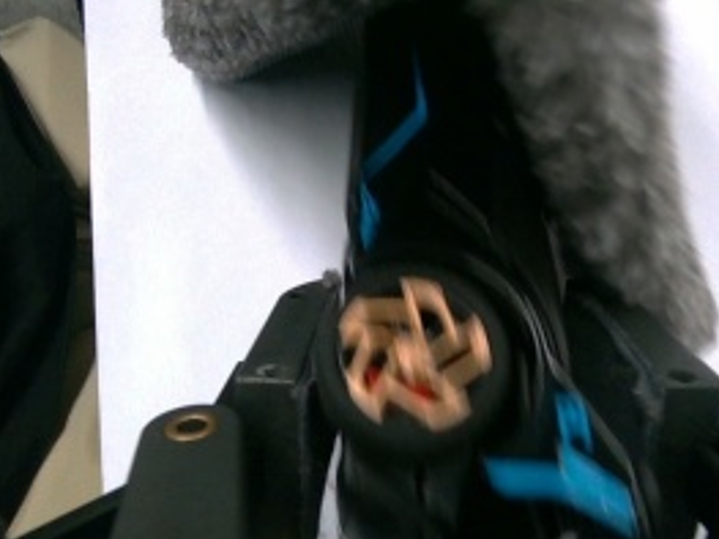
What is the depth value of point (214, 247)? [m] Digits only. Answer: 0.156
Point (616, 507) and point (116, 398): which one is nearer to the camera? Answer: point (616, 507)
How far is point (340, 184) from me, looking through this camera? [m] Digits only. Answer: 0.164
